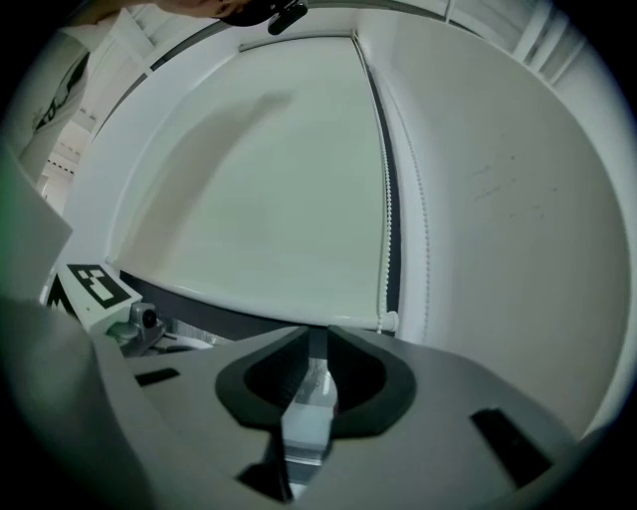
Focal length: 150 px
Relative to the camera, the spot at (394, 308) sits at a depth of 19.6 centimetres.
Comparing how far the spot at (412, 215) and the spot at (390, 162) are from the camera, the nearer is the spot at (412, 215).
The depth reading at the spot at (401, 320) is 18.4 centimetres.
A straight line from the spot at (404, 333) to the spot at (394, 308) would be 3.8 centimetres long.
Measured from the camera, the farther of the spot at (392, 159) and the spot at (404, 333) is the spot at (392, 159).
